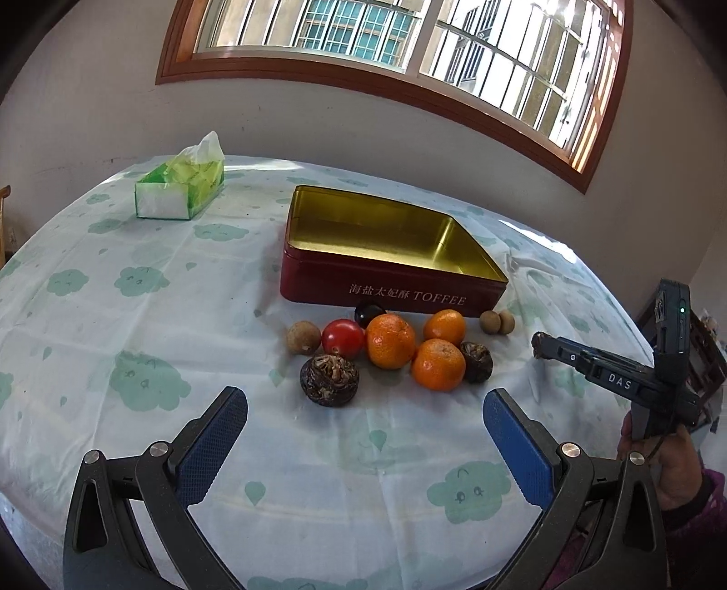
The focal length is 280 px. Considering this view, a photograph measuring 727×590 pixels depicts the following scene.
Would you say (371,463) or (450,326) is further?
(450,326)

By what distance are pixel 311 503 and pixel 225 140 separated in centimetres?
85.4

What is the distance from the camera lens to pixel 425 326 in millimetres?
238

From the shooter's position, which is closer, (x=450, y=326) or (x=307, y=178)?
(x=450, y=326)

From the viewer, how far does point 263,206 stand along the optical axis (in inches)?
14.74

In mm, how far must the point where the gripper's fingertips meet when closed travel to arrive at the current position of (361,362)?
79

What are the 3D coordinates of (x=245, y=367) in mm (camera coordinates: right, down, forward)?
(-82, 41, 176)

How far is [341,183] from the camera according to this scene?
548 millimetres

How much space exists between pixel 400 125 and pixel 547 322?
64.1 cm

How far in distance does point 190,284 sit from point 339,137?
0.643 metres

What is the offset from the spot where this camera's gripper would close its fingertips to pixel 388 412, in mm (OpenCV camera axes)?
(16, 37, 51)

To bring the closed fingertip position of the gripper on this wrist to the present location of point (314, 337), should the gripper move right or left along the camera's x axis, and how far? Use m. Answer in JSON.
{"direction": "left", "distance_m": 0.035}

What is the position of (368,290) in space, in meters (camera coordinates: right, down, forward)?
(0.003, -0.015, 0.246)

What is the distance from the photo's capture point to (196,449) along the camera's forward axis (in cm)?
6.6

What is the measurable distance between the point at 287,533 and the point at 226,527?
32mm

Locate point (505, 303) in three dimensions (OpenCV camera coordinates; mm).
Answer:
(183, -5, 333)

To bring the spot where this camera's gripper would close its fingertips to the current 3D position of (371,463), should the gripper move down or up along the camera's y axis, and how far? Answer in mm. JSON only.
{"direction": "down", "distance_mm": 59}

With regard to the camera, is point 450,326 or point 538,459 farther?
point 450,326

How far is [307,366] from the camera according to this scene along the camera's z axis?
0.172 m

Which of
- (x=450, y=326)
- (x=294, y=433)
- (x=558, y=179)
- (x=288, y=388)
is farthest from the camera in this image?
(x=558, y=179)

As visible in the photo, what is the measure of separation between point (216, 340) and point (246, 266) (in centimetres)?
9.9

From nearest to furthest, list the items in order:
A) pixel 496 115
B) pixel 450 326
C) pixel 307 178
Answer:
pixel 450 326 < pixel 307 178 < pixel 496 115

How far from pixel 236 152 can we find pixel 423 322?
73.8cm

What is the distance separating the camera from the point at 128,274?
202 mm

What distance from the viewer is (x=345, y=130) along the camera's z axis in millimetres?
657

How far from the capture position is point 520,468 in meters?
0.071

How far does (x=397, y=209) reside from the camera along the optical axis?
384mm
